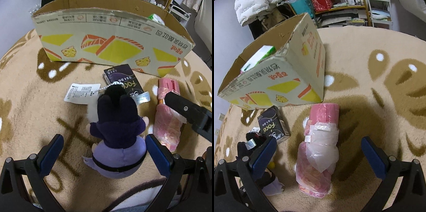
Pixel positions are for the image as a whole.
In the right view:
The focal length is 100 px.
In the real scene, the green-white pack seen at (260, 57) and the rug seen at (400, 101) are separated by 21.2 cm, point to point.
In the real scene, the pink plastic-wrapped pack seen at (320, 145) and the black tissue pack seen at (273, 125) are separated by 9.3 cm, point to point.
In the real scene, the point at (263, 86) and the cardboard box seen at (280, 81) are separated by 3.2 cm, point to point.
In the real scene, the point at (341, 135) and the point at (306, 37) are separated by 14.6 cm, point to point.
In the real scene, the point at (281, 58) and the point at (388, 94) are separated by 15.2 cm, point to point.
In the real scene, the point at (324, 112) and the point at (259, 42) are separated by 23.7 cm, point to point.
